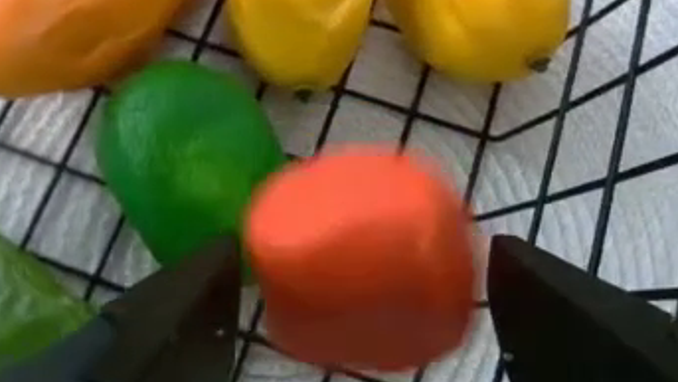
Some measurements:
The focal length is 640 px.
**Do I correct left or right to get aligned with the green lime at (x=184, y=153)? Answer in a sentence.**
The lateral correction needed for the green lime at (x=184, y=153) is to the left.

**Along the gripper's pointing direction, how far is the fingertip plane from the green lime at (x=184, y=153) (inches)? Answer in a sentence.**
For the fingertips to be even with the green lime at (x=184, y=153), the arm must advance 2.4 inches.

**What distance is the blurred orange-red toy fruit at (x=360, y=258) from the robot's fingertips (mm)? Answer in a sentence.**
The separation between the fingertips and the blurred orange-red toy fruit at (x=360, y=258) measures 15 millimetres.

